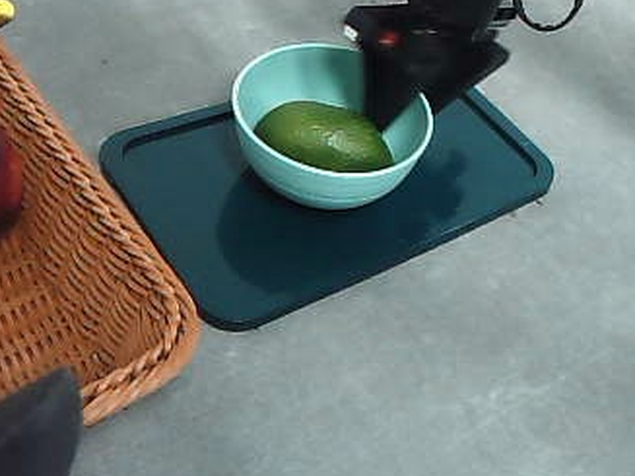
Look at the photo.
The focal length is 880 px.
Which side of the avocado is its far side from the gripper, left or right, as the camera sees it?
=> left
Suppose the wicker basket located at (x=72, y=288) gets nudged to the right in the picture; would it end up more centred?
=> yes
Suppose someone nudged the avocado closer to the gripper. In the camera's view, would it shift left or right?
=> right
